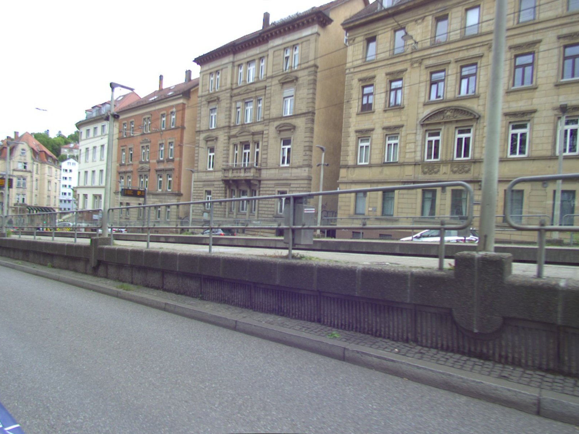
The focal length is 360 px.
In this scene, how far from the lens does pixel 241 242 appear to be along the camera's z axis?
16.7 meters

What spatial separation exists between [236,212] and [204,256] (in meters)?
27.3

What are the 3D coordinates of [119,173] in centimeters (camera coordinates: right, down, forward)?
(-2224, -562, 4603)

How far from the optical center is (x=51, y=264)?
10441 millimetres

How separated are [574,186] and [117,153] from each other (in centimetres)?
4724

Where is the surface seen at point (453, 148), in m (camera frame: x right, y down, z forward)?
(9.46, -3.85, 21.45)

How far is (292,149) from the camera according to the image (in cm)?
2872

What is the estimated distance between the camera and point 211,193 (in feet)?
114

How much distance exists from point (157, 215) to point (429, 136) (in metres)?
30.6

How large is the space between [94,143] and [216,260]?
2161 inches

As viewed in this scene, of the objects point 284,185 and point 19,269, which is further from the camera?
point 284,185

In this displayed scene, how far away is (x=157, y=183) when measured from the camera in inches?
1613

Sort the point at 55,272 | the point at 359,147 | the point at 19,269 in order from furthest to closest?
the point at 359,147 > the point at 19,269 > the point at 55,272

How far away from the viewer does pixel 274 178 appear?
97.2 feet

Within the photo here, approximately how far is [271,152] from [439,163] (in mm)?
13399

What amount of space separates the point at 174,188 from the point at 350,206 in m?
21.5

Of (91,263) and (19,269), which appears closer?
(91,263)

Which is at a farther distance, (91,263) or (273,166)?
(273,166)

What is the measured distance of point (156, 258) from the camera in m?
6.81

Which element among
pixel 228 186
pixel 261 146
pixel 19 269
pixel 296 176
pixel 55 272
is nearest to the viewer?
pixel 55 272

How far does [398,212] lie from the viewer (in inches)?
164

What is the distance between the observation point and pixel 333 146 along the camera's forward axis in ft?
100

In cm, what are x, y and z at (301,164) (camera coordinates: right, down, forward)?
(88, -402, 2818)
